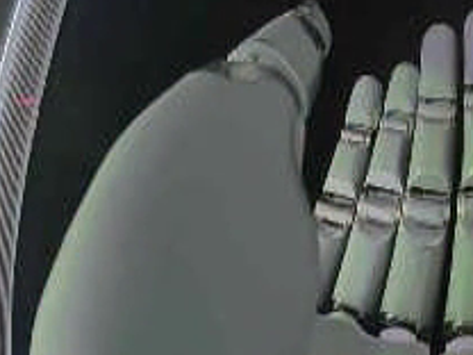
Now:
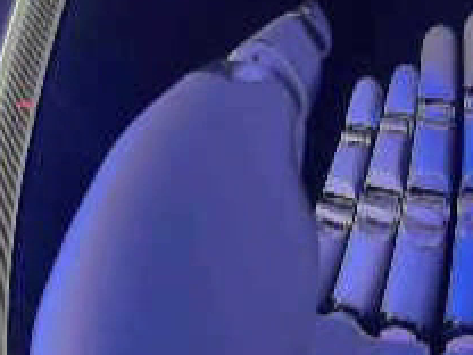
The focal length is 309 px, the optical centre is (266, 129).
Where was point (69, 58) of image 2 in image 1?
[70, 57]
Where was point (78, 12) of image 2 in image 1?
[79, 11]
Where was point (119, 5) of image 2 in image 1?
[120, 4]
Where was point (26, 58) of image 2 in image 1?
[28, 57]
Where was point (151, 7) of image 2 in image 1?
[152, 7]
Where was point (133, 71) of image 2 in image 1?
[134, 70]
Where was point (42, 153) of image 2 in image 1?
[43, 152]
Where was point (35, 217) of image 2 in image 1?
[37, 216]
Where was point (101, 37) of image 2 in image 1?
[102, 36]
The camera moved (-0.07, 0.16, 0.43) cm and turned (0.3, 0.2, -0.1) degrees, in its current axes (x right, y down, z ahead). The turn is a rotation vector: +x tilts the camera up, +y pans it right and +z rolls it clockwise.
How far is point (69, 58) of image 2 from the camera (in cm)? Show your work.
Same point in image 1: (70, 57)
Lens distortion: too large to triangulate
Depth by eye ≈ 110.4 cm
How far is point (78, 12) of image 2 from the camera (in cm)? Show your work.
Same point in image 1: (79, 11)
Lens distortion: too large to triangulate
Depth by eye ≈ 117.1 cm
